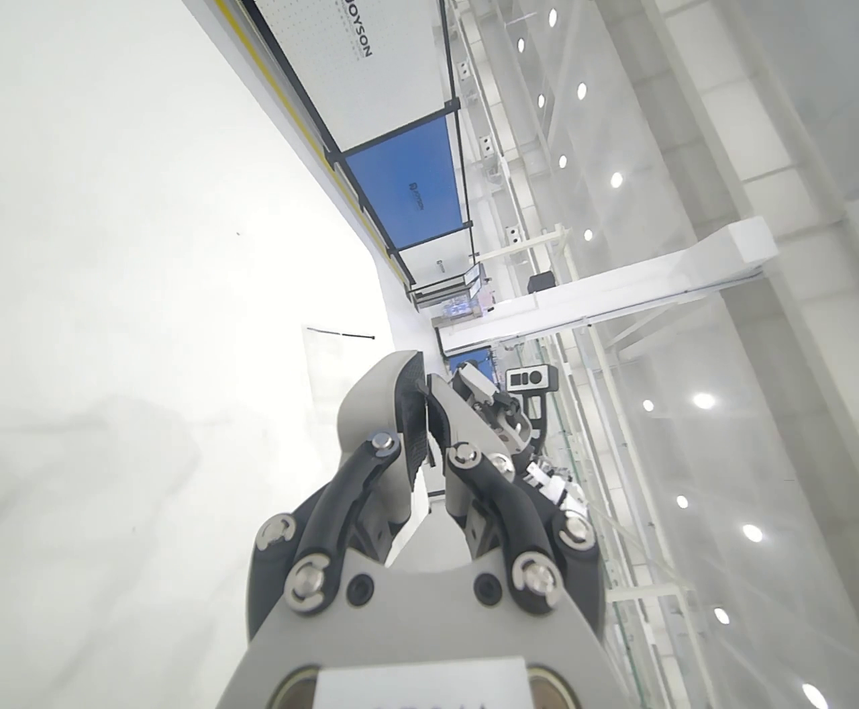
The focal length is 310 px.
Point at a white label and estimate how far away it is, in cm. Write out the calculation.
Location: (470, 683)
Edge pixels: (317, 683), (527, 683)
Apparent size = 527 − 317 = 210 px
Physical size ≈ 3.3 cm
Distance = focal length × physical size / apparent size = 310 × 3.3 / 210 = 4.9 cm
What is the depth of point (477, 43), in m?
4.259
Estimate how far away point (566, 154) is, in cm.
405.9
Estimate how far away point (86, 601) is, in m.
0.118
